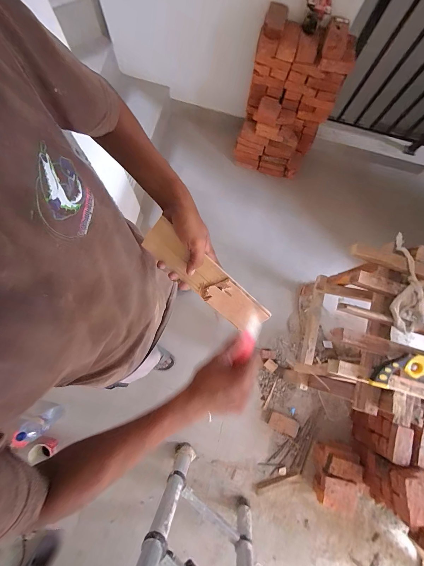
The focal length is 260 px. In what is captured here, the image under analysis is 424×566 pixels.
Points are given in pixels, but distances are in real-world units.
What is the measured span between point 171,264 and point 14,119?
0.827ft

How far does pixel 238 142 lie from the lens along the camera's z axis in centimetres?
153.4

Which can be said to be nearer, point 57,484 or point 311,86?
point 57,484

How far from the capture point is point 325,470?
1.266 metres

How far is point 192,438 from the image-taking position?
58.70 inches

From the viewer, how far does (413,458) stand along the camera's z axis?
3.999 ft

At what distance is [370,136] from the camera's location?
1691mm

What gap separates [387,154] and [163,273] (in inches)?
74.27

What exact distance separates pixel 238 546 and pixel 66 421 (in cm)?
92.3

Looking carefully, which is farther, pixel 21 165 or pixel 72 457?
pixel 72 457

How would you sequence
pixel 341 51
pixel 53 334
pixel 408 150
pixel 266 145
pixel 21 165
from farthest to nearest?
pixel 408 150 > pixel 266 145 > pixel 341 51 > pixel 53 334 > pixel 21 165

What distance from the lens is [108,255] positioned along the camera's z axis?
34.0cm

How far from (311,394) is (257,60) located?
1671 millimetres

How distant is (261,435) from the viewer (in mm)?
1471

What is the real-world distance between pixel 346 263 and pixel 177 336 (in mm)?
1070

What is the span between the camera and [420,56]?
1131mm

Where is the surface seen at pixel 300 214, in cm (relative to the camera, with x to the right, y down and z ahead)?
(56.0, -43.6, 166.3)

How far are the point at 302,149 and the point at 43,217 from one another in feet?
5.458

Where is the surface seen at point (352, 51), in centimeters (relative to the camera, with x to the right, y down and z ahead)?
(59.2, -97.3, 110.1)

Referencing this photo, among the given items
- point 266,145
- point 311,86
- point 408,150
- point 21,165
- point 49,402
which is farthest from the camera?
point 408,150

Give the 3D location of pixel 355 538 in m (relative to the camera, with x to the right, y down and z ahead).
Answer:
(0.758, 1.345, 1.381)

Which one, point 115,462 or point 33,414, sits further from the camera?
point 33,414

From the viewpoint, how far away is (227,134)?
1.666m
